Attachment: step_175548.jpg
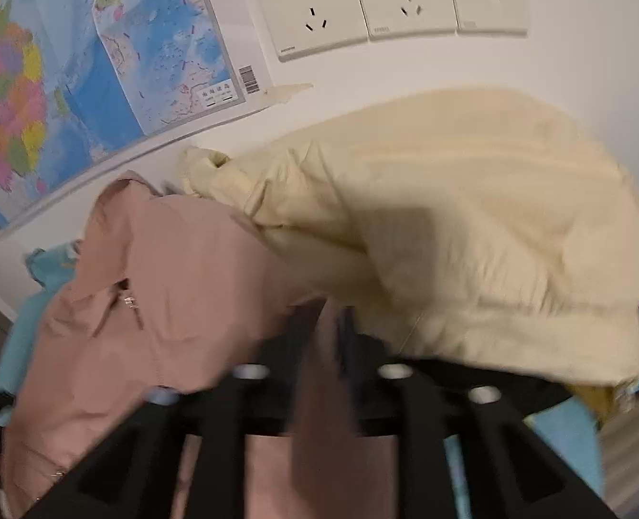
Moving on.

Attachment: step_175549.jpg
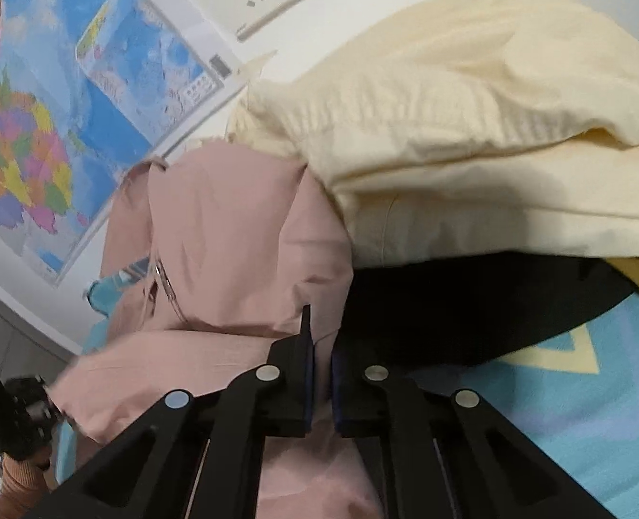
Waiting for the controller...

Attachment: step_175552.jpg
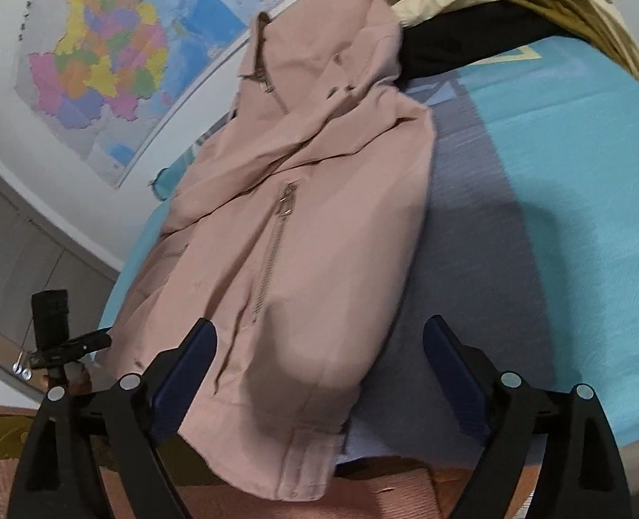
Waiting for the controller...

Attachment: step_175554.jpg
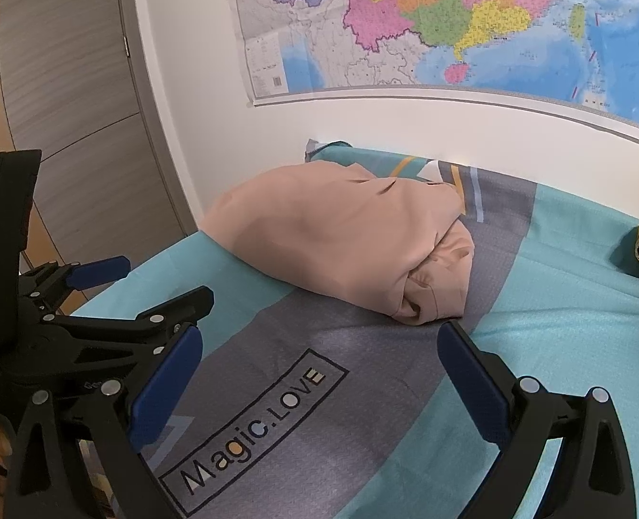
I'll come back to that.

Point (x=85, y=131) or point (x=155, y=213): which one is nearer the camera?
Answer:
point (x=85, y=131)
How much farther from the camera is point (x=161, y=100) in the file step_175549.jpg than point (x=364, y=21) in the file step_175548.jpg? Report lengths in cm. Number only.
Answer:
7.9
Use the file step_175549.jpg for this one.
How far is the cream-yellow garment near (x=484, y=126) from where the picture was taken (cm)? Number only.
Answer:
7.2
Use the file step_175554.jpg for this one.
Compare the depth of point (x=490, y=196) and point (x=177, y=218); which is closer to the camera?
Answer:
point (x=490, y=196)
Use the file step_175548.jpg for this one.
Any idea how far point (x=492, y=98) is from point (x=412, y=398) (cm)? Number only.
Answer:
26.6
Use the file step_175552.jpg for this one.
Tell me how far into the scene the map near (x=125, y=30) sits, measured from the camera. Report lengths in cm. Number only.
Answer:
38.5
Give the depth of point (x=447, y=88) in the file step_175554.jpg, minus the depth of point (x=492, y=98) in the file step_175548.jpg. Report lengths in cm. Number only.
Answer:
12.6
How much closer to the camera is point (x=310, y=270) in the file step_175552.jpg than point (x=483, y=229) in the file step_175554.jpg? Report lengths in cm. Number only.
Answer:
13.4
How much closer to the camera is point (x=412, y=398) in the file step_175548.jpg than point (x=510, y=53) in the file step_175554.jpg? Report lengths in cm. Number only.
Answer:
17.5
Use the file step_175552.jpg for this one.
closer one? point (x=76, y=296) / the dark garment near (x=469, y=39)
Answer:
dark garment near (x=469, y=39)
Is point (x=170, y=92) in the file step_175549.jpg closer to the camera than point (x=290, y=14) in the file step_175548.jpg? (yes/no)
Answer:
No
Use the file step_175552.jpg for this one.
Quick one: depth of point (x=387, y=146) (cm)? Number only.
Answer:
20.4
